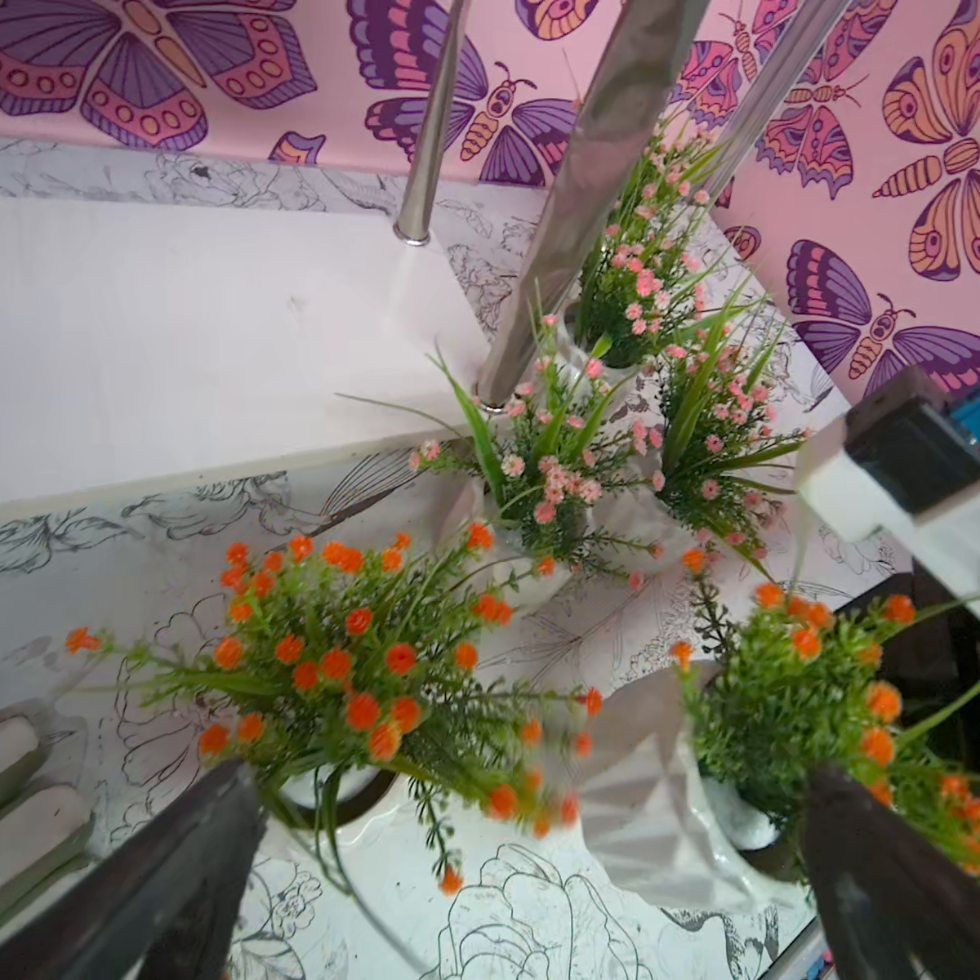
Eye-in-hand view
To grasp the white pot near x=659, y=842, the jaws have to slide right.
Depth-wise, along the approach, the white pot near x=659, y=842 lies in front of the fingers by 0.068m.
